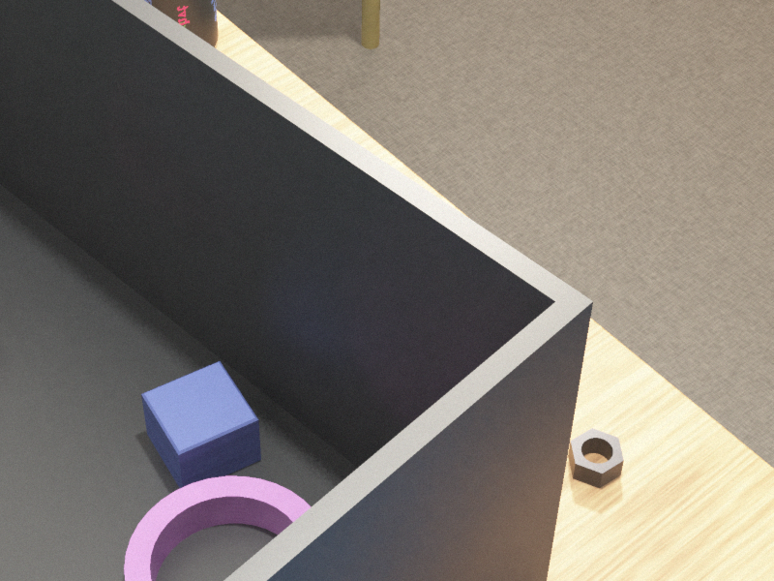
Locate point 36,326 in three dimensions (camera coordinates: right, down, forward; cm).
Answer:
(-19.7, 2.0, 92.8)

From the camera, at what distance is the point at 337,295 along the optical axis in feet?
2.564

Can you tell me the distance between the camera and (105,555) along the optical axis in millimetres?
829

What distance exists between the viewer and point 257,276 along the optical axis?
0.828 metres

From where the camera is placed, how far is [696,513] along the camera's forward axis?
2.807 ft

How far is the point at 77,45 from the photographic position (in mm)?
830

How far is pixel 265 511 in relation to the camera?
82.9cm

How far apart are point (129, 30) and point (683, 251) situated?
5.246 feet

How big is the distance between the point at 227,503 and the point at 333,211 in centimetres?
17.6

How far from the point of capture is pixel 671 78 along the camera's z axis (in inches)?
99.68

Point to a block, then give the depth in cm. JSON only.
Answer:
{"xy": [201, 425], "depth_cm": 83.8}

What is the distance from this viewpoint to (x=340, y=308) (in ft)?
2.579

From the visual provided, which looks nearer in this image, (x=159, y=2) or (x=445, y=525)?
(x=445, y=525)

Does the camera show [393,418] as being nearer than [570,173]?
Yes

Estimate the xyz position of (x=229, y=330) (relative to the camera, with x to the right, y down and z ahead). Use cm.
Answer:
(-8.4, 2.2, 88.7)

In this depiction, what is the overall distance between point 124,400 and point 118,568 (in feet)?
0.350

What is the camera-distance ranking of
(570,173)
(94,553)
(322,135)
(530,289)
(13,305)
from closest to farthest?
(530,289) < (322,135) < (94,553) < (13,305) < (570,173)

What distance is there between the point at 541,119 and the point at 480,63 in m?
0.153
